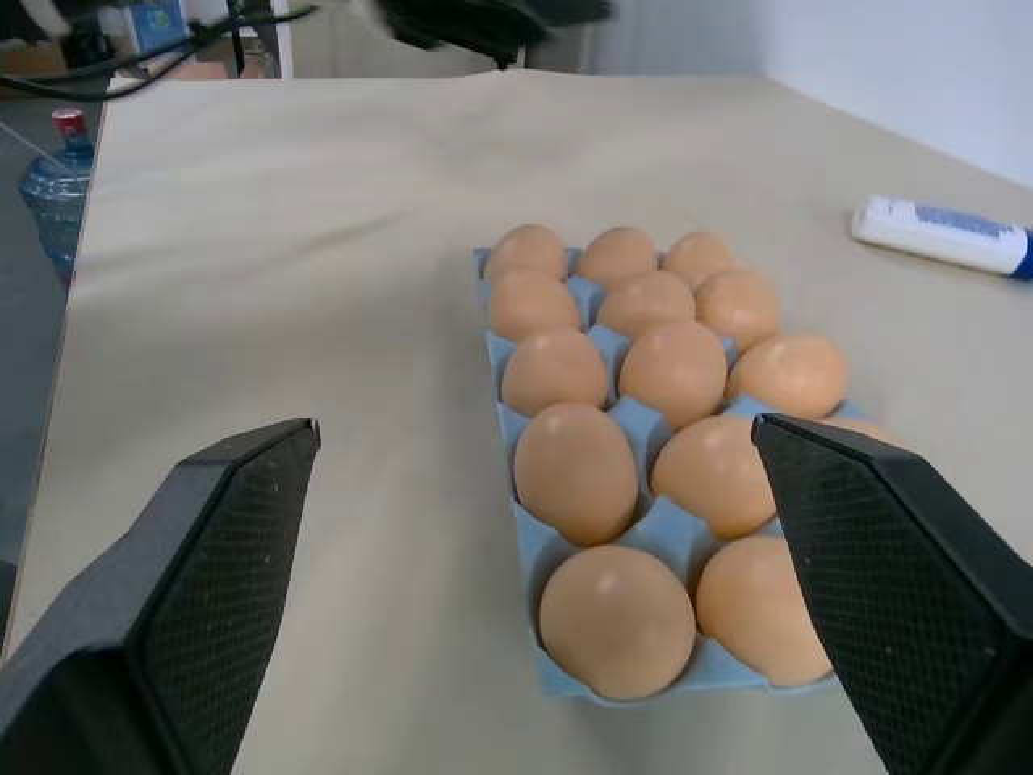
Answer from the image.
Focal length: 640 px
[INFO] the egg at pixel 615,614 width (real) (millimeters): 43
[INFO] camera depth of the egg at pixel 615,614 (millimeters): 176
